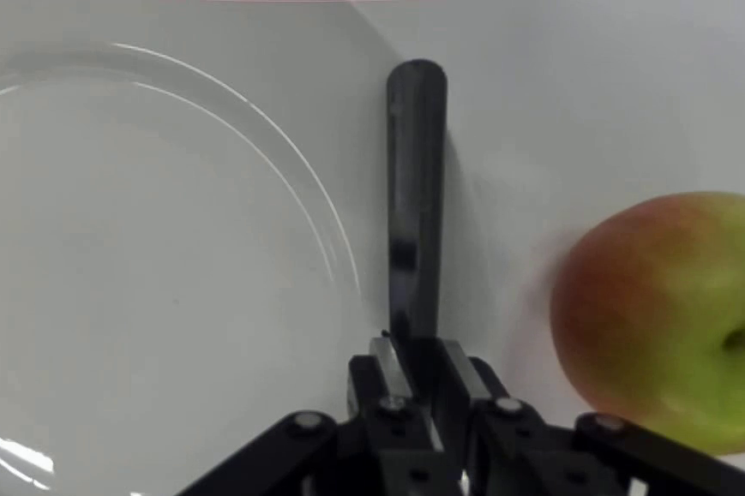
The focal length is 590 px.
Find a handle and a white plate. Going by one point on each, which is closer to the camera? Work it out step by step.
Handle: pixel (417, 78), depth ≈ 16.2 cm
White plate: pixel (75, 176), depth ≈ 19.7 cm
Comparison: 16.2 < 19.7
Closer to the camera: handle
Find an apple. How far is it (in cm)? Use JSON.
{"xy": [704, 305], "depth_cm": 13.9}
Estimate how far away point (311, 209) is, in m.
0.186
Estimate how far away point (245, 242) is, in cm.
19.5
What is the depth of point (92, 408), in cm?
21.5
